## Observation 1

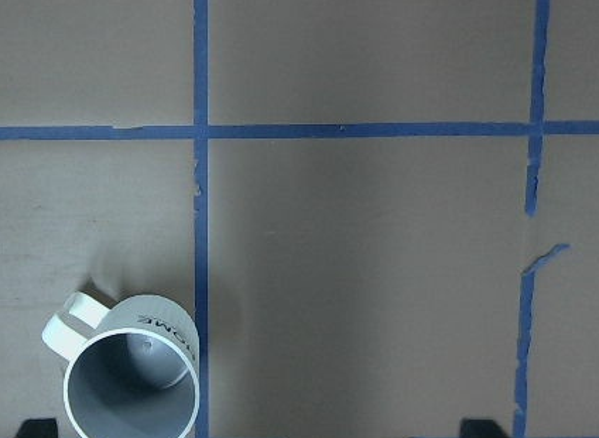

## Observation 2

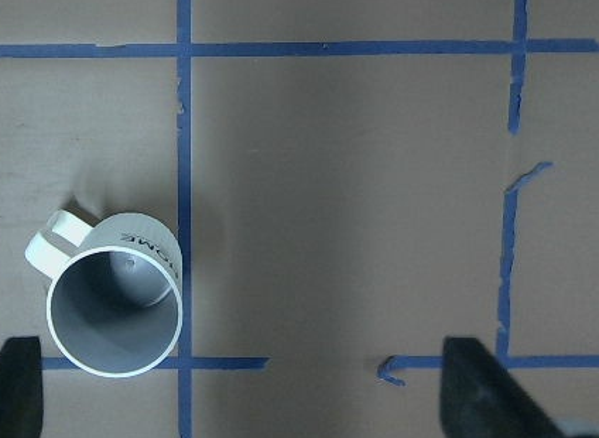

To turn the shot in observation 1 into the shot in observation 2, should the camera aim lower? yes
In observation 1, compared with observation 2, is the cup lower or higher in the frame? lower
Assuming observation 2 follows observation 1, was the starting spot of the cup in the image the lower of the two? yes
